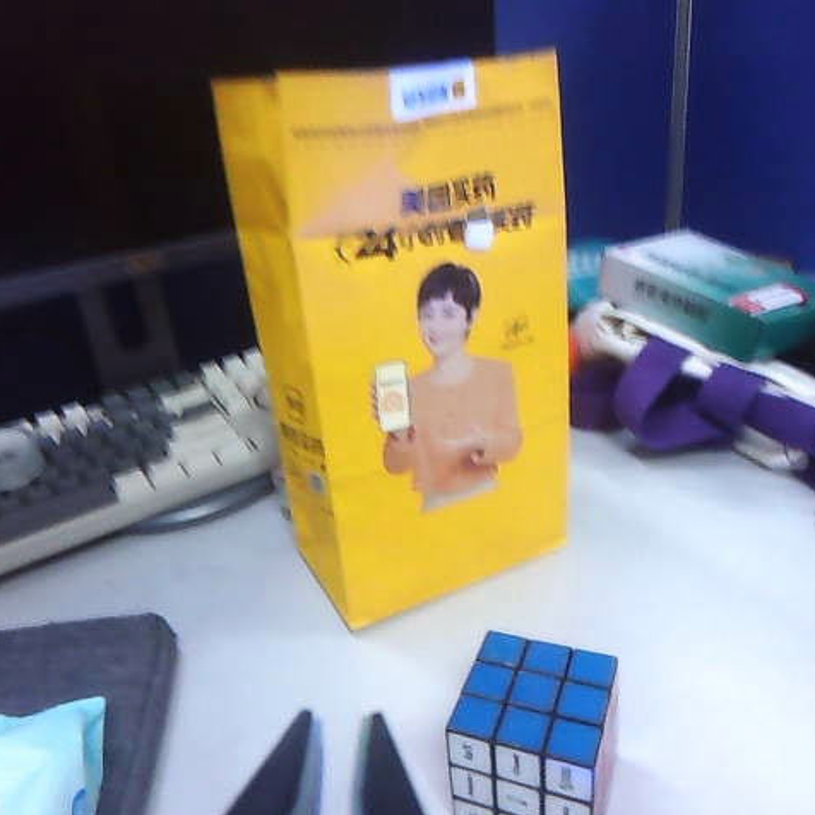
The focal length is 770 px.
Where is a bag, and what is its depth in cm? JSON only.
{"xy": [399, 204], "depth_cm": 36.1}
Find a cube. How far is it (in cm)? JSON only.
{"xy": [533, 723], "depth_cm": 29.9}
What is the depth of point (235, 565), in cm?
50.4
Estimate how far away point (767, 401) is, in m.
0.526
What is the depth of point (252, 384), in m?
0.630
